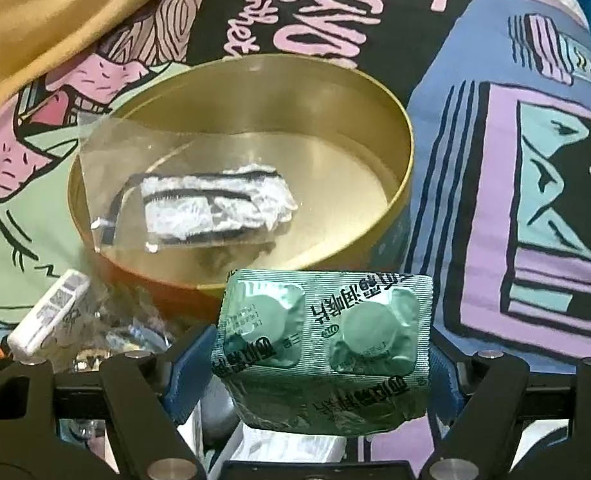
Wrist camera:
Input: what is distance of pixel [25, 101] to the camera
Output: It's about 56.7 cm away.
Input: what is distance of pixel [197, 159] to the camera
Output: It's about 42.9 cm away.
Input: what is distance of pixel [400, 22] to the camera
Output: It's about 66.0 cm away.
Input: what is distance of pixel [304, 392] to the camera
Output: It's about 11.4 cm away.
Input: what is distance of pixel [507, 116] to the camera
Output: It's about 48.7 cm away.
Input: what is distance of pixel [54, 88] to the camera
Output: It's about 58.6 cm away.
